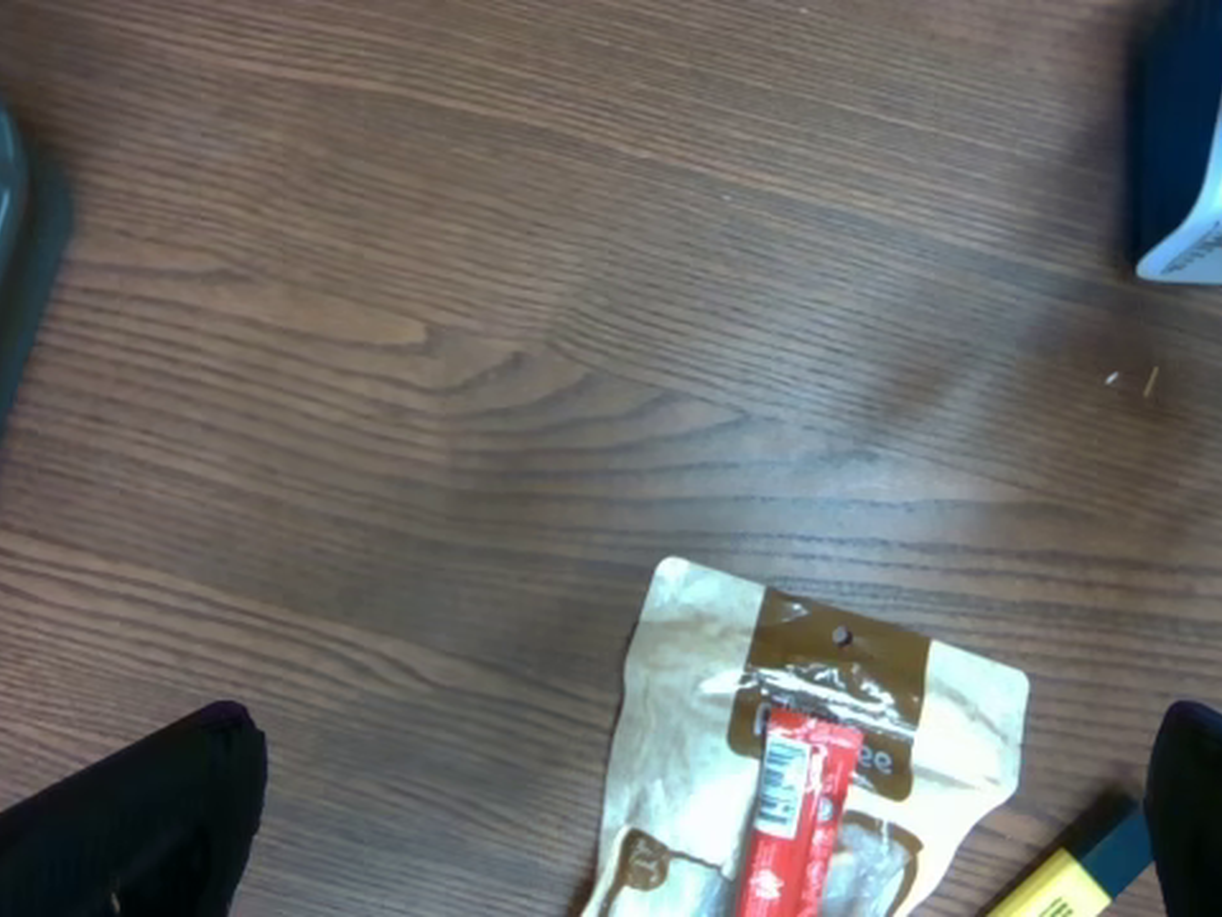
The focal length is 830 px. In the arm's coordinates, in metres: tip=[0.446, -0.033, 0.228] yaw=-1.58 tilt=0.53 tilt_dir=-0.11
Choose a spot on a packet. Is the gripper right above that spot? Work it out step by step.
Packet: pixel (744, 650)
Where the gripper would land: (658, 588)
Offset right in the picture ≈ 0.032 m
Offset up in the picture ≈ -0.023 m
Picture right, in the arm's axes = (cos(yaw), sin(yaw)) = (cos(-1.58), sin(-1.58)) = (-0.009, -1.000)
Picture up, in the arm's axes = (-sin(yaw), cos(yaw)) = (1.000, -0.009)
Move = offset right * picture right + offset up * picture up = 0.032 * (-0.009, -1.000) + (-0.023) * (1.000, -0.009) = (-0.023, -0.032) m
Target = tip + move = (0.446, -0.033) + (-0.023, -0.032) = (0.423, -0.065) m
Distance to move = sqrt((-0.023)^2 + (-0.032)^2) = 0.039 m
Lined up (within 0.02 m)? 0.039 >= 0.02, so no
